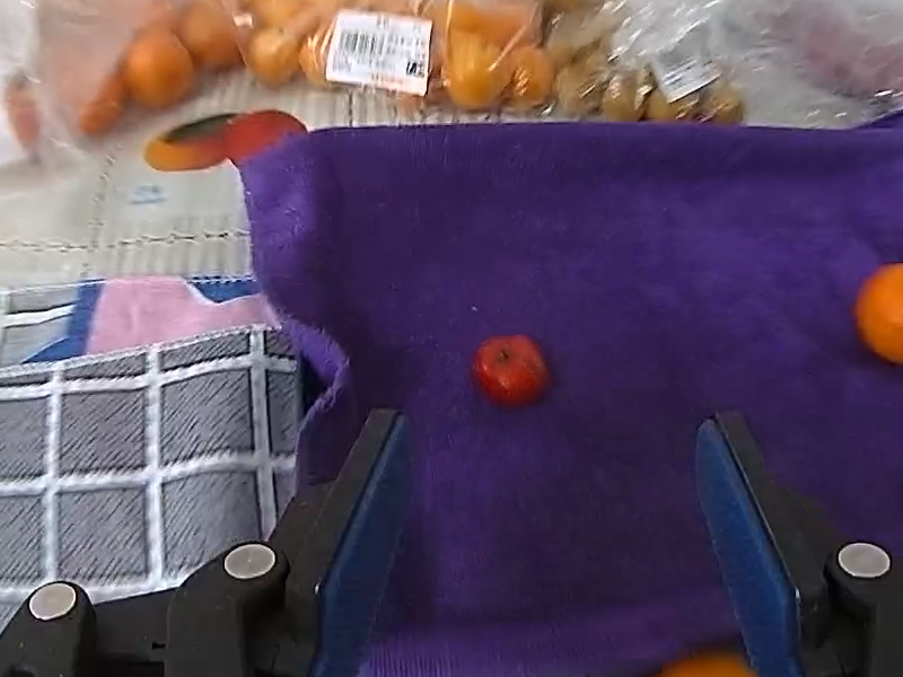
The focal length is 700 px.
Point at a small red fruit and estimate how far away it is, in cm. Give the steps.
Pixel: (508, 366)
Opposite edges: (498, 337), (521, 405)
Size in the image = sqrt((521 - 498)^2 + (405 - 337)^2) = 72 px
Actual size ≈ 2.4 cm
Depth = focal length * actual size / size in the image = 700 * 2.4 / 72 = 23.3 cm
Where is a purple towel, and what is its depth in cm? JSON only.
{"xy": [683, 274], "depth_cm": 29.4}
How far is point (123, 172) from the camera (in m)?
0.283
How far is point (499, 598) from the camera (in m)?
0.190
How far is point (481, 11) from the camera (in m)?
0.343
